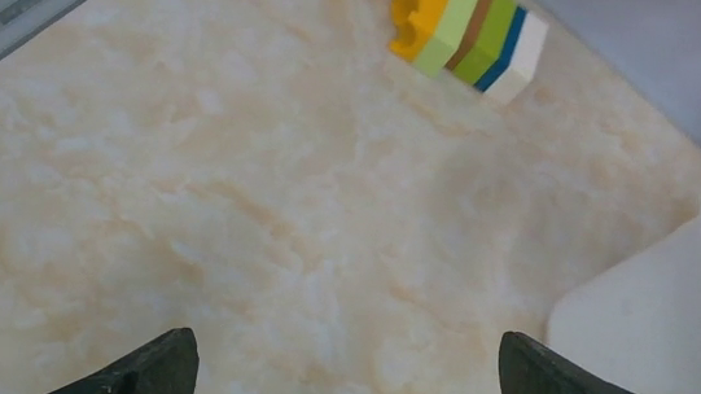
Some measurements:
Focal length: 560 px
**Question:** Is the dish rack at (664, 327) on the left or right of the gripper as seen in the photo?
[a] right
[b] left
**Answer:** a

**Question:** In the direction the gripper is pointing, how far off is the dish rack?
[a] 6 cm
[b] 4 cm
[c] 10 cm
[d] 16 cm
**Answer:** a

